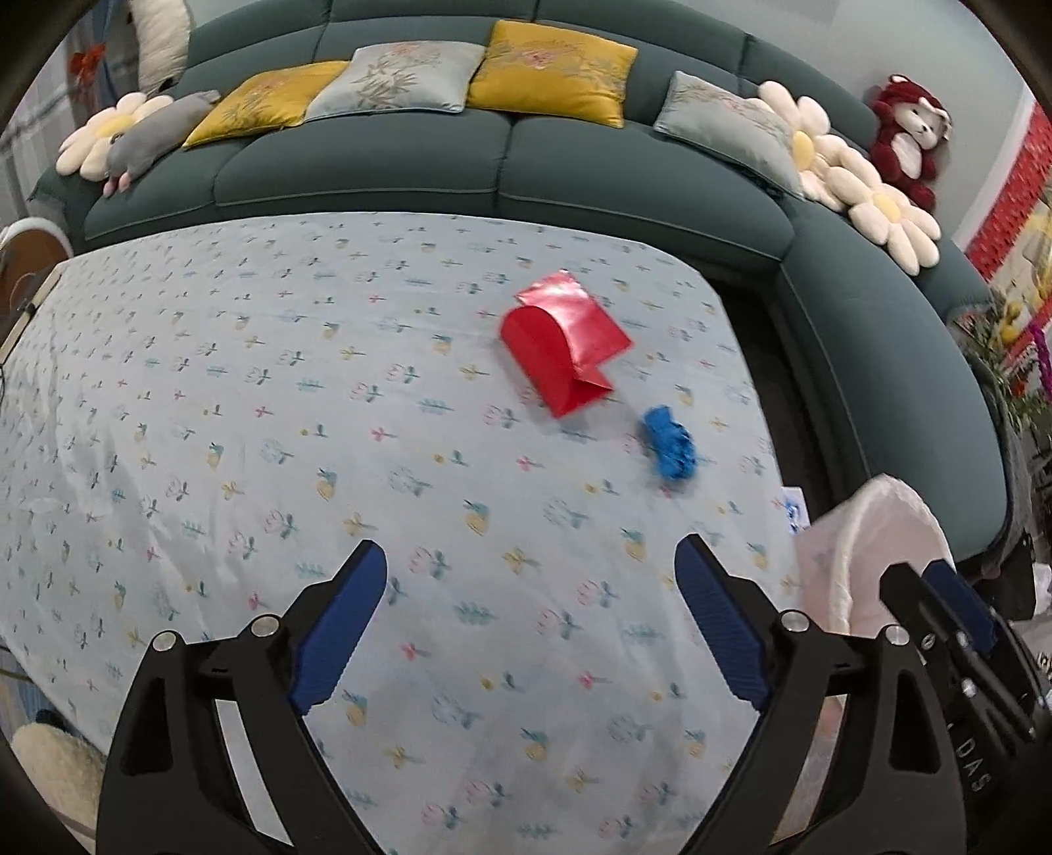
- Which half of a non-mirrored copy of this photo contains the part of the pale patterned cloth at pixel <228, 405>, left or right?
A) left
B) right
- A
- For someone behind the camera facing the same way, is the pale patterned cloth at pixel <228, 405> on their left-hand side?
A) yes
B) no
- A
